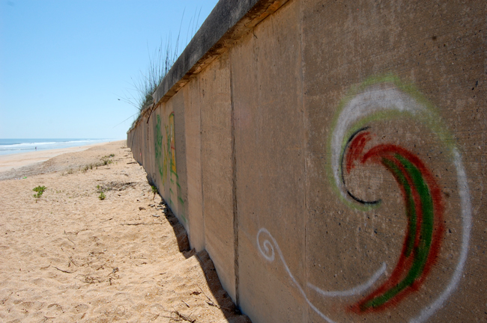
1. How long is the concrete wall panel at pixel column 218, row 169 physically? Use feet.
6.9 ft
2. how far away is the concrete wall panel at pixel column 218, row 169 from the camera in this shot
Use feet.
10.5 ft
